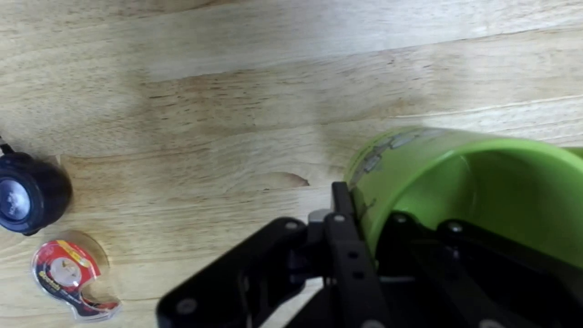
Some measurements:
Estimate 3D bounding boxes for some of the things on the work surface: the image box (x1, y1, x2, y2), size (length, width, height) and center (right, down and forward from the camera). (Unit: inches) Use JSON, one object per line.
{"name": "clear tape dispenser", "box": [31, 231, 121, 322], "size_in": [3.6, 2.5, 0.7], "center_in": [-7.8, 4.3, 12.5]}

